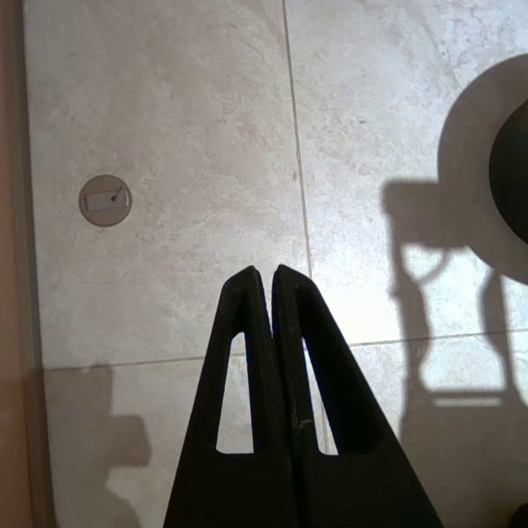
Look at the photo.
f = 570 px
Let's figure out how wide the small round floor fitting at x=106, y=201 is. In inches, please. 2.4
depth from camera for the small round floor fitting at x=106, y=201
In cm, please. 64.0
